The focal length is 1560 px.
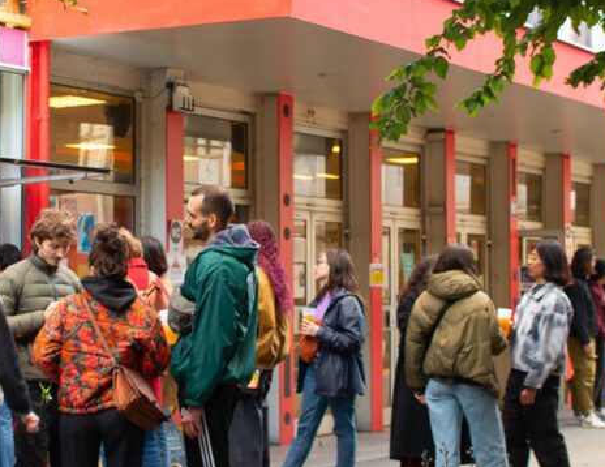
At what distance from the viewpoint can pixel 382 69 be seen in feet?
46.9

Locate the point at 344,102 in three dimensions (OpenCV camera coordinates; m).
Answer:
(0.45, -1.39, 16.58)

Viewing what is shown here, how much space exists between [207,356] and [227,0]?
465 cm

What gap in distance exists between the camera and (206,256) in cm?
759

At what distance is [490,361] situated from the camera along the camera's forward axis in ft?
30.4

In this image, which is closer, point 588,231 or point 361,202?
point 361,202

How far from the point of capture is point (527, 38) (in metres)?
8.31

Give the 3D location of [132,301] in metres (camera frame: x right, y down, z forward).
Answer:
(-0.80, 0.32, 7.30)

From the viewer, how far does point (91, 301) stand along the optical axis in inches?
286

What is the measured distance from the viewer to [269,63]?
1375cm

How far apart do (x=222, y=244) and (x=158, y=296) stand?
2.57m

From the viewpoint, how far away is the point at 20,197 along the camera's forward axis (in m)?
12.1

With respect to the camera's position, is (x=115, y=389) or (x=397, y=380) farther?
(x=397, y=380)

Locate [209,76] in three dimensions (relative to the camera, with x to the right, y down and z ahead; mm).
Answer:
(-865, -1459, 14403)

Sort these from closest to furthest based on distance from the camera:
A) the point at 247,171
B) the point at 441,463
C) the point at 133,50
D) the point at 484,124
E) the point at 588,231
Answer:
the point at 441,463
the point at 133,50
the point at 247,171
the point at 484,124
the point at 588,231

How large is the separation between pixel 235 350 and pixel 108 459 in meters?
0.89

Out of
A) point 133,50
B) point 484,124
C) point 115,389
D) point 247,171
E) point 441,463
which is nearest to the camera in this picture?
point 115,389

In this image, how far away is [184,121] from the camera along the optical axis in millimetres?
14254

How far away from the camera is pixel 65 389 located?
23.3ft

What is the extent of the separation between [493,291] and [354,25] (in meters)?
9.21

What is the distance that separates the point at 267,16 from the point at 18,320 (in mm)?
3520

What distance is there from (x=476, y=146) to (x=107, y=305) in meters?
13.8

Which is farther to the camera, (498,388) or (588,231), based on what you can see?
(588,231)
